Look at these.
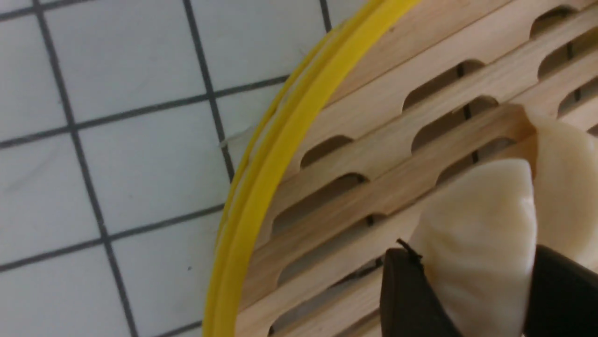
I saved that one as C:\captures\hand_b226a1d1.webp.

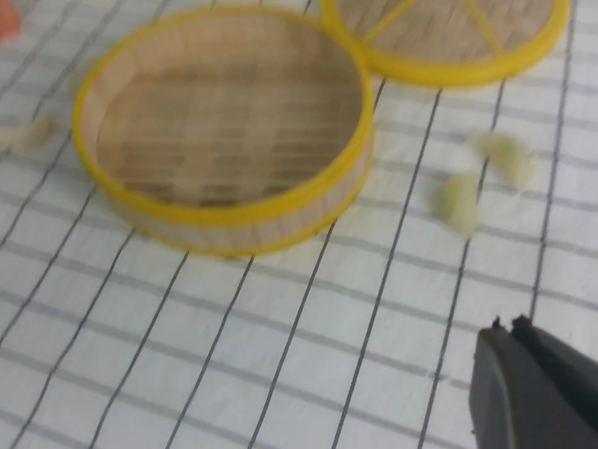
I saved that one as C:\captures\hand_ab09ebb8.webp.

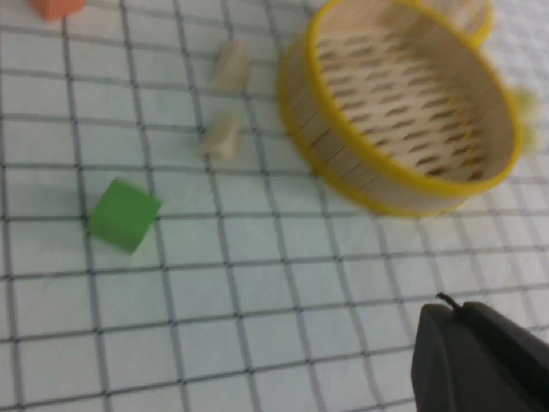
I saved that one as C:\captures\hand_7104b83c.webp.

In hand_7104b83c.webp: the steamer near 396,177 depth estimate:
41.2 cm
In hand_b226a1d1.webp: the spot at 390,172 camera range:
14.9 cm
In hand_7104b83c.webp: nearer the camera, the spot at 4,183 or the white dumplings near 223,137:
The spot at 4,183
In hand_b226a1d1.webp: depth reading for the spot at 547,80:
15.7 cm
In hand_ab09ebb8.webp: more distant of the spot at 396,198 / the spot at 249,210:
The spot at 396,198
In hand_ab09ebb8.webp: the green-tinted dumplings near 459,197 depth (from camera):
40.6 cm
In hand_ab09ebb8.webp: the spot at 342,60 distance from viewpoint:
44.7 cm
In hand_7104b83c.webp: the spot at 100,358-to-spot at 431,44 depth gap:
21.7 cm
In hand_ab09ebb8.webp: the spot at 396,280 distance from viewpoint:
39.5 cm
